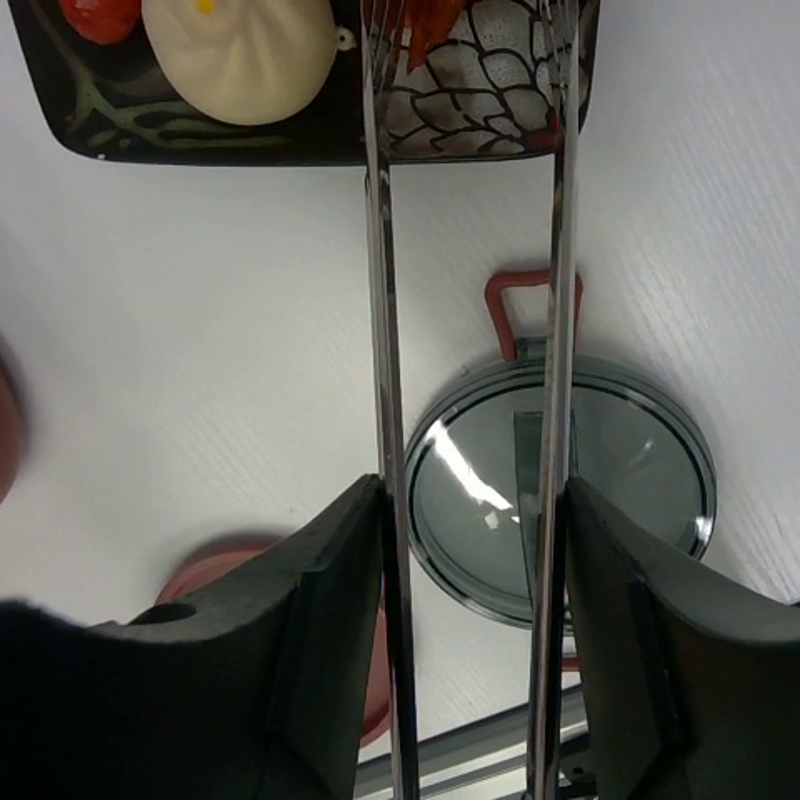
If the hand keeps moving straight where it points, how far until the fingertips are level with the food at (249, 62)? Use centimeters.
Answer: Along the gripper's pointing direction, the food at (249, 62) lies ahead of the fingertips by 12.5 cm.
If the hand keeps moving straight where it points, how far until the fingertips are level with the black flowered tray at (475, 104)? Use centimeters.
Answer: Along the gripper's pointing direction, the black flowered tray at (475, 104) lies ahead of the fingertips by 13.8 cm.
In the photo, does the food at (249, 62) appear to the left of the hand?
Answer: yes
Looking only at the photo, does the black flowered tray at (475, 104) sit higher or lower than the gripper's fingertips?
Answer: The black flowered tray at (475, 104) is higher in the photo.
